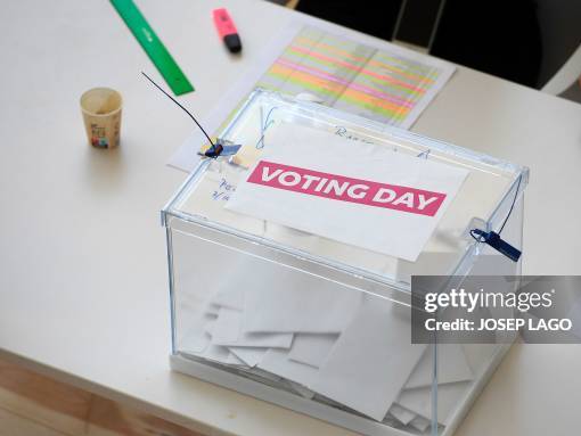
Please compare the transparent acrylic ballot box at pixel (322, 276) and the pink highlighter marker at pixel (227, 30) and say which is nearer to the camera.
The transparent acrylic ballot box.

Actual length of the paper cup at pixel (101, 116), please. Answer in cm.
9 cm.

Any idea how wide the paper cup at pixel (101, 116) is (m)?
0.05 m.

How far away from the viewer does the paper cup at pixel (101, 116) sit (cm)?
211 cm.

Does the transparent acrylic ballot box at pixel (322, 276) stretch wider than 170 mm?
Yes.

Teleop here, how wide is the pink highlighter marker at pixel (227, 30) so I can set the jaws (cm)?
3 cm.

